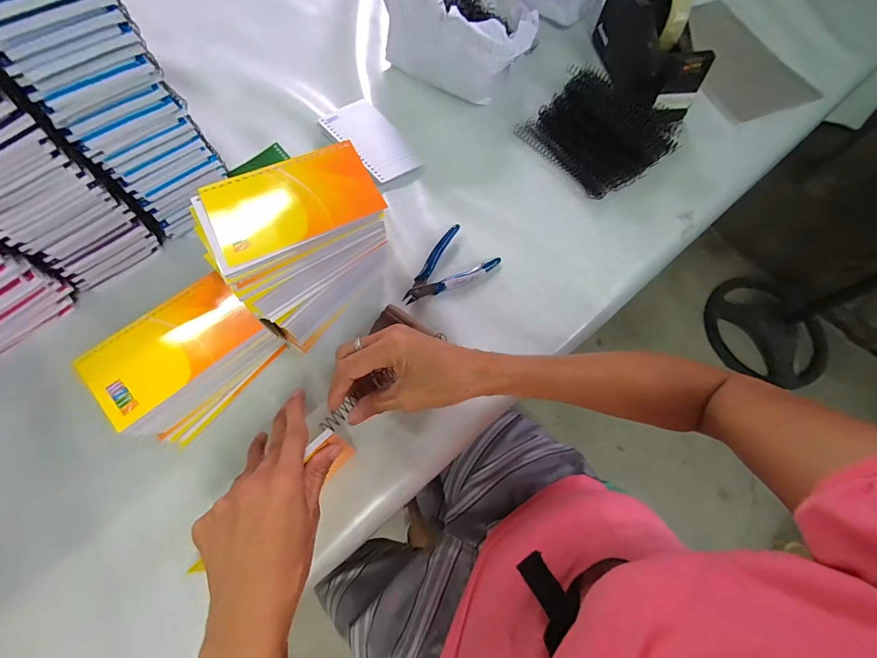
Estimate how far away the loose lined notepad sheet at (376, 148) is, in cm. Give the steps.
Edges: (339, 108), (406, 174)
Physical size parallel to the image plane ≈ 12.4 cm
Size in pixels = sqrt((406 - 339)^2 + (174 - 108)^2) = 94 px
Focal length ≈ 380 px
Distance from the camera = focal length * physical size / size in pixels = 380 * 12.4 / 94 = 50.1 cm
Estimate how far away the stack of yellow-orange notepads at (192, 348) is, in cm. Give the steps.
Edges: (106, 419), (257, 318)
Physical size parallel to the image plane ≈ 16.9 cm
Size in pixels = sqrt((257 - 106)^2 + (419 - 318)^2) = 182 px
Distance from the camera = focal length * physical size / size in pixels = 380 * 16.9 / 182 = 35.3 cm
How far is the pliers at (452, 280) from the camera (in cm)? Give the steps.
Edges: (459, 227), (402, 300)
Physical size parallel to the image plane ≈ 10.8 cm
Size in pixels = sqrt((459 - 402)^2 + (300 - 227)^2) = 93 px
Distance from the camera = focal length * physical size / size in pixels = 380 * 10.8 / 93 = 44.1 cm
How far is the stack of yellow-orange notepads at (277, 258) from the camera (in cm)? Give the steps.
Edges: (240, 174), (307, 349)
Physical size parallel to the image plane ≈ 18.3 cm
Size in pixels = sqrt((307 - 240)^2 + (349 - 174)^2) = 187 px
Distance from the camera = focal length * physical size / size in pixels = 380 * 18.3 / 187 = 37.2 cm
